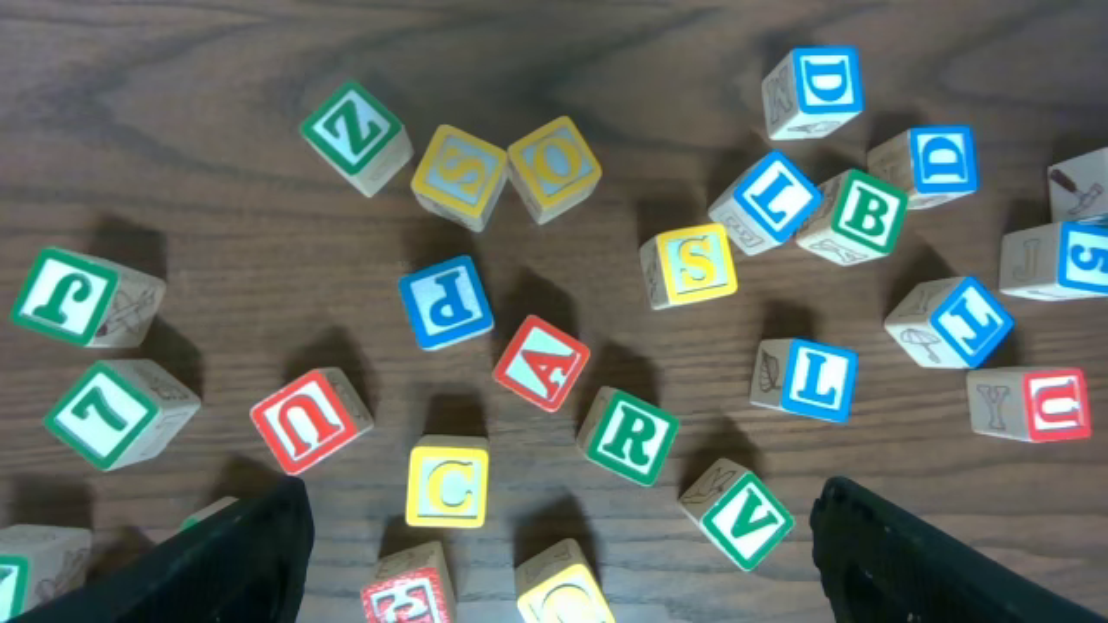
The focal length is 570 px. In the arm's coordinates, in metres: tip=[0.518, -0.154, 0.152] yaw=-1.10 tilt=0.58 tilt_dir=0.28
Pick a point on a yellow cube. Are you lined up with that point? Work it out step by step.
Yellow cube: pixel (447, 466)
Going straight down, the gripper lands at: (513, 427)
Gap right in the image ≈ -0.026 m
Gap up in the image ≈ -0.011 m
Image right, in the arm's axes = (cos(yaw), sin(yaw)) = (cos(-1.10), sin(-1.10)) = (0.454, -0.891)
Image up, in the arm's axes = (-sin(yaw), cos(yaw)) = (0.891, 0.454)
Move = gap right × image right + gap up × image up = -0.026 × (0.454, -0.891) + (-0.011) × (0.891, 0.454) = (-0.022, 0.018) m
Goal = tip + move = (0.518, -0.154) + (-0.022, 0.018) = (0.496, -0.136) m
Distance to move = √((-0.022)² + 0.018²) = 0.028 m
Lined up (within 0.02 m)? 0.028 ≥ 0.02, so no
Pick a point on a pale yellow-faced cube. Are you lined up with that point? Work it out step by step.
Pale yellow-faced cube: pixel (560, 594)
Going straight down, the gripper lands at: (513, 427)
Gap right in the image ≈ 0.017 m
Gap up in the image ≈ -0.061 m
Image right, in the arm's axes = (cos(yaw), sin(yaw)) = (cos(-1.10), sin(-1.10)) = (0.454, -0.891)
Image up, in the arm's axes = (-sin(yaw), cos(yaw)) = (0.891, 0.454)
Move = gap right × image right + gap up × image up = 0.017 × (0.454, -0.891) + (-0.061) × (0.891, 0.454) = (-0.047, -0.043) m
Goal = tip + move = (0.518, -0.154) + (-0.047, -0.043) = (0.471, -0.197) m
Distance to move = √((-0.047)² + (-0.043)²) = 0.064 m
Lined up (within 0.02 m)? 0.064 ≥ 0.02, so no
